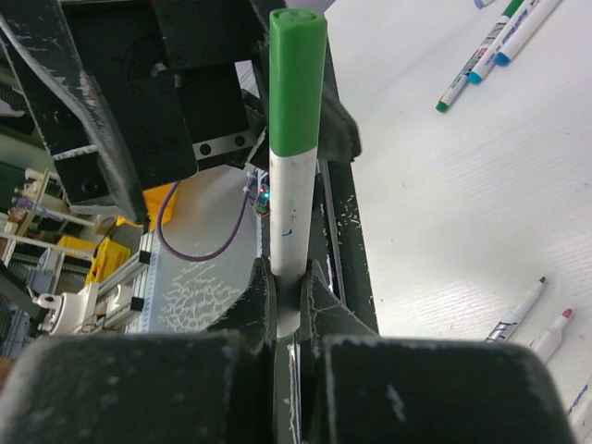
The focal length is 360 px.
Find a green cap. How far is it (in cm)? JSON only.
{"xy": [297, 30], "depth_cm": 7.6}
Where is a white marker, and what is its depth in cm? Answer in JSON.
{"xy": [548, 342], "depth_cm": 23.3}
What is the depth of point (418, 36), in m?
0.423
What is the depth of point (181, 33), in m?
0.167
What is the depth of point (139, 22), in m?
0.171
